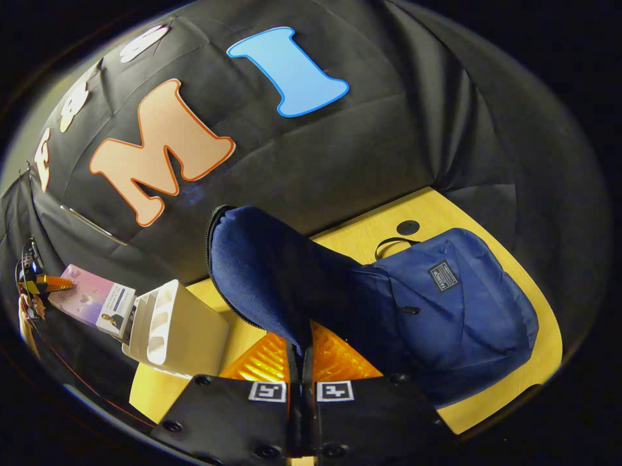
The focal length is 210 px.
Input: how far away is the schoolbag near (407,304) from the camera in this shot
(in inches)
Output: 9.9 in
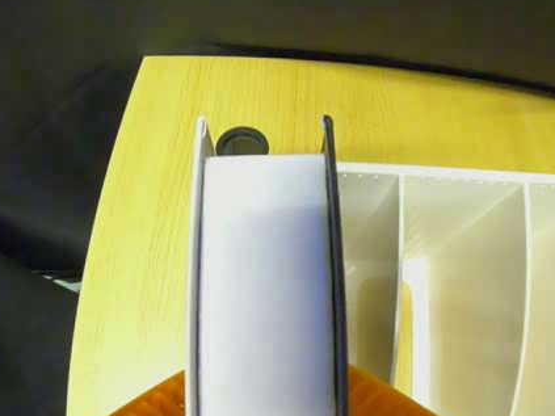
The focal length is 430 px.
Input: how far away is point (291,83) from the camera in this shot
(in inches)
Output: 17.7 in
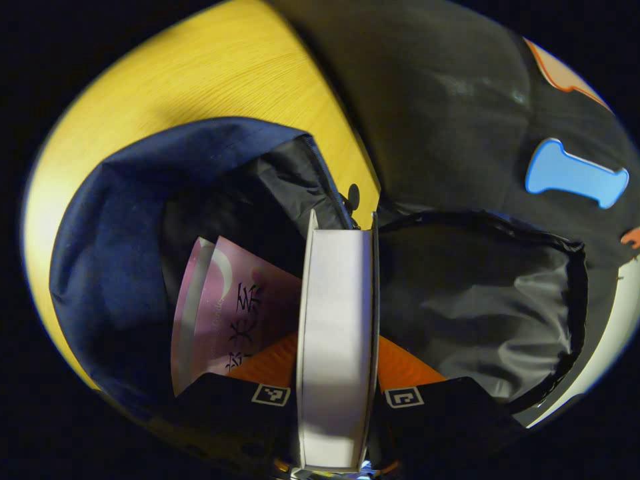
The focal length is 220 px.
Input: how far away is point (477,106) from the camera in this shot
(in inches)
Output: 6.7 in
